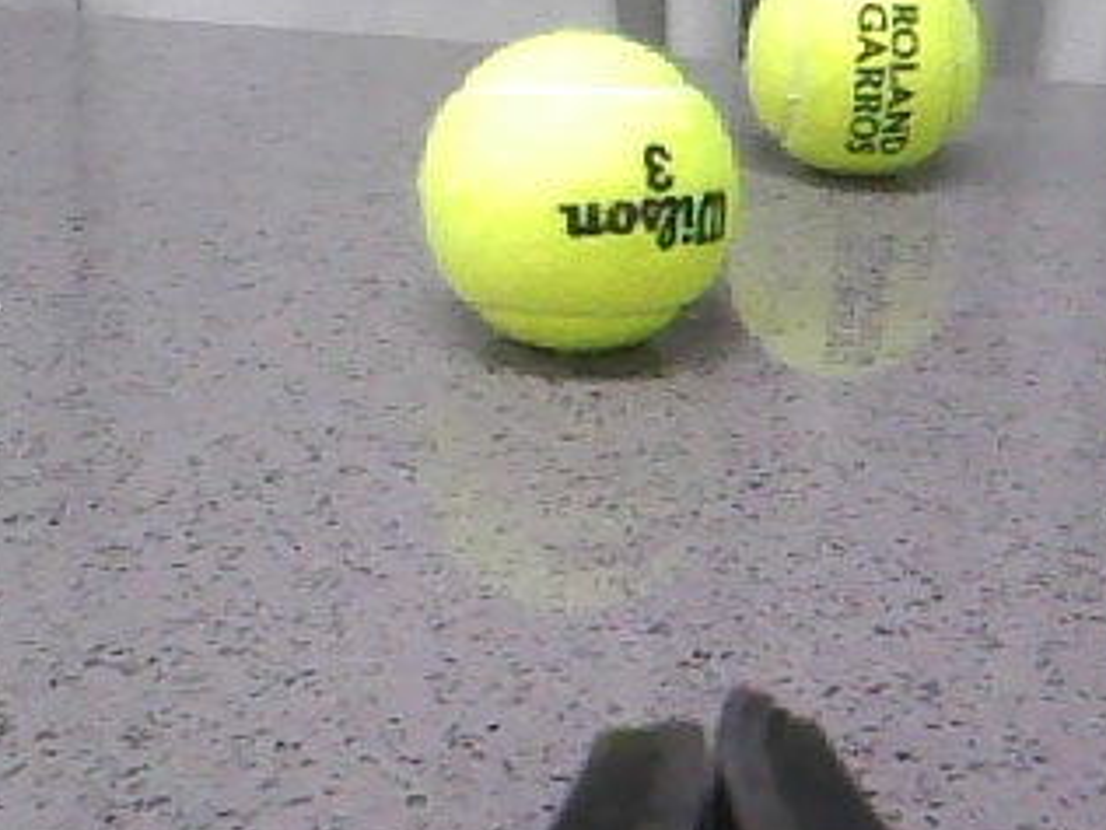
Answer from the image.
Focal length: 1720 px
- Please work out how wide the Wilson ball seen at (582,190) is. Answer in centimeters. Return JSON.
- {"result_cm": 6.4}
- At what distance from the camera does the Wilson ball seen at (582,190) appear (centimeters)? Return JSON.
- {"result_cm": 33.7}
